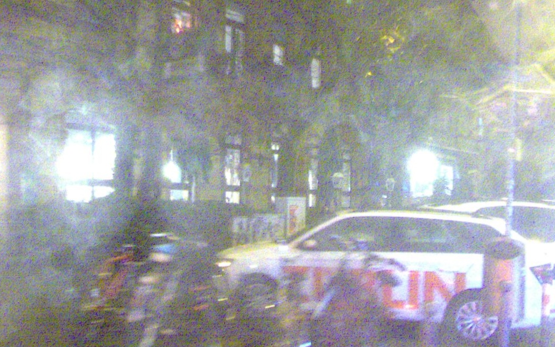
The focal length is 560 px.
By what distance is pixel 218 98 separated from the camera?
355 inches

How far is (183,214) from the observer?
10.2 metres

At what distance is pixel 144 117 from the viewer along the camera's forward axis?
8354mm

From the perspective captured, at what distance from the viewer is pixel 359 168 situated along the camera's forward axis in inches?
947

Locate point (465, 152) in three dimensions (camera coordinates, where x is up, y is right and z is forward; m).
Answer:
(1.07, 10.34, 34.00)

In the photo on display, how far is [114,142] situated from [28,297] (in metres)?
3.69

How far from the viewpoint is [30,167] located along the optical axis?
11743mm

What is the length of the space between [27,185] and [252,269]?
6.84m

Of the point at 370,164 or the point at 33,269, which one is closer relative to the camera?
the point at 33,269

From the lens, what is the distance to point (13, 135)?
1142 centimetres

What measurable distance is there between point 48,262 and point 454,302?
700cm

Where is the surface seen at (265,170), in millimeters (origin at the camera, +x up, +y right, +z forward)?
(85, -460, 18904)

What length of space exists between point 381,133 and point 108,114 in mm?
17733

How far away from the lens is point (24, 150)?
11.6m

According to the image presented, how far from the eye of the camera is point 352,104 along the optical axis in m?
23.7

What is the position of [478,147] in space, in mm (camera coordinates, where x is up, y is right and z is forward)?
(1345, 11463, 35494)

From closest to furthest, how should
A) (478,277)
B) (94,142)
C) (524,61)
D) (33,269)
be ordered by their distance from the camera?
(524,61) < (478,277) < (33,269) < (94,142)

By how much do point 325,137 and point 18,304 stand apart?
1314 cm

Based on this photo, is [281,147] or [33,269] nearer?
[33,269]

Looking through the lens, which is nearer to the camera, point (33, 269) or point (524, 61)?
point (524, 61)

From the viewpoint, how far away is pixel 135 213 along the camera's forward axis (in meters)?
9.62

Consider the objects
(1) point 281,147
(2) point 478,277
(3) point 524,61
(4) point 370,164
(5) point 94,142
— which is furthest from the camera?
(4) point 370,164

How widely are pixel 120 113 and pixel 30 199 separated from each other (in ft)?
15.9
